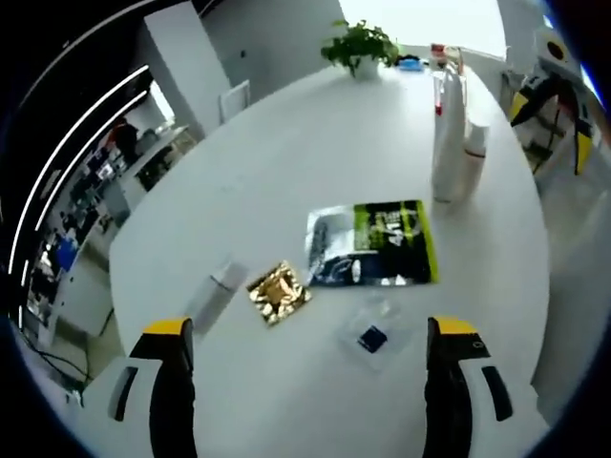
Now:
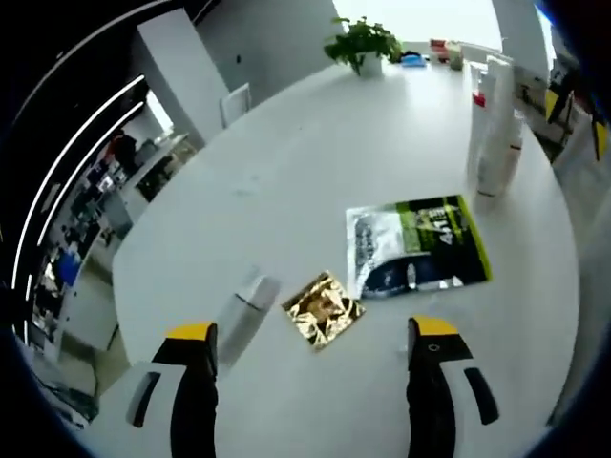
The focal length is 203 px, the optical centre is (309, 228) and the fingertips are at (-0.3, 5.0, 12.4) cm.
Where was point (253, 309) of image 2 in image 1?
[223, 289]
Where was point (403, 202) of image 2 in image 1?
[361, 205]
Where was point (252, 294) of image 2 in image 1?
[223, 276]
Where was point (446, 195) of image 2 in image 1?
[405, 199]
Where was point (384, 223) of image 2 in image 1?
[339, 223]
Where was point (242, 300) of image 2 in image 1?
[214, 280]
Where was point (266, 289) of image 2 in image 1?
[234, 273]
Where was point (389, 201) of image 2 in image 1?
[350, 203]
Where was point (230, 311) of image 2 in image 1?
[204, 289]
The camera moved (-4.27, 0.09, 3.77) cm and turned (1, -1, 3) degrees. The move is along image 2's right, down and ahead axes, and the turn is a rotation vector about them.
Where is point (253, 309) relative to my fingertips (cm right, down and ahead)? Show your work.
Match in image 1: (223, 289)
Lens distortion: too large to triangulate
Depth ≈ 20.0 cm
Right of the camera ≈ -6.1 cm
Down from the camera ≈ 8.7 cm
From the fingertips = (right, down, depth) - fingertips = (-6.1, 8.7, 20.0) - (-0.3, 5.0, 12.4) = (-5.8, 3.7, 7.6) cm
Is that point where the fingertips would close? no
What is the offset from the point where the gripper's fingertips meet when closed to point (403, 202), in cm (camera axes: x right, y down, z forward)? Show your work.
Match in image 1: (361, 205)
Lens distortion: too large to triangulate
Depth ≈ 23.7 cm
Right of the camera ≈ 11.9 cm
Down from the camera ≈ -3.3 cm
From the fingertips = (right, down, depth) - fingertips = (11.9, -3.3, 23.7) - (-0.3, 5.0, 12.4) = (12.2, -8.3, 11.3) cm
Is that point where the fingertips would close? no
